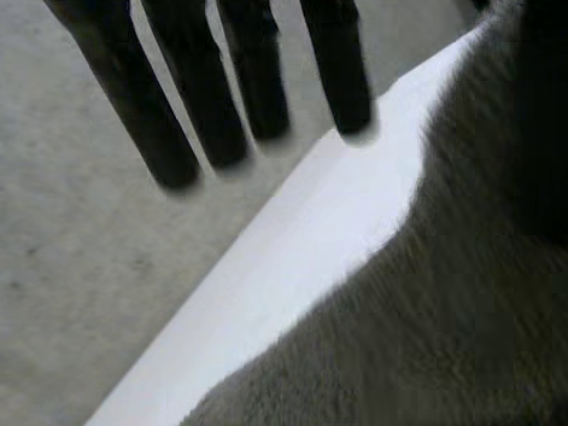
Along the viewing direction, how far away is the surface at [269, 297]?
About 39.3 centimeters from the camera.
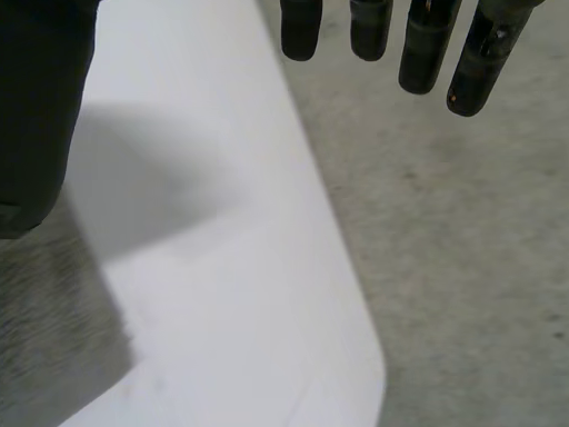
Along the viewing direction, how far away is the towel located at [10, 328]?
About 15.8 centimeters from the camera.
